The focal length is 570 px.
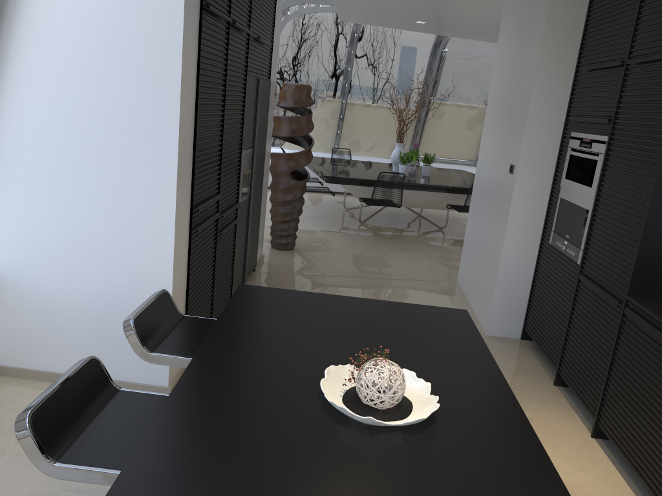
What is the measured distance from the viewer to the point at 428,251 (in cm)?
719

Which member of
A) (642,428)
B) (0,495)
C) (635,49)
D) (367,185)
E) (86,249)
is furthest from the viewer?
(367,185)

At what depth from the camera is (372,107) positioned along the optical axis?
10.8 m

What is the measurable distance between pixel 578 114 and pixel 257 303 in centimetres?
284

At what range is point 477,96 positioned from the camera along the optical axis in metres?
11.1

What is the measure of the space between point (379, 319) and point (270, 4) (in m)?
3.50

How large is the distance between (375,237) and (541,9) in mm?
3954

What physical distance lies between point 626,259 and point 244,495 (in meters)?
2.64

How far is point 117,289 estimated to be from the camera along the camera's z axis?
305cm

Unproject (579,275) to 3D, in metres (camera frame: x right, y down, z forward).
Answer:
(1.57, 0.17, 3.61)

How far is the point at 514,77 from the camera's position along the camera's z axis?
15.4ft

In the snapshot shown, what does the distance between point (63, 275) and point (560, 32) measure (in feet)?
11.8

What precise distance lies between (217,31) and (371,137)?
8043 mm

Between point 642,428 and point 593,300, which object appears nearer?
point 642,428

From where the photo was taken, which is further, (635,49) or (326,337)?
(635,49)

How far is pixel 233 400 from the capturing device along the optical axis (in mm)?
1567

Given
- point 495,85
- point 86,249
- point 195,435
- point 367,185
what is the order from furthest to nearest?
point 367,185 → point 495,85 → point 86,249 → point 195,435

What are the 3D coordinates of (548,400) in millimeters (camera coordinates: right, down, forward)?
(1374, 966, 3621)

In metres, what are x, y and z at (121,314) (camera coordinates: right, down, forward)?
(-1.13, 0.36, 3.08)

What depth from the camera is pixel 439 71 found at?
10423mm

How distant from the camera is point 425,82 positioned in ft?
35.3

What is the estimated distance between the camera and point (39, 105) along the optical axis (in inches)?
112
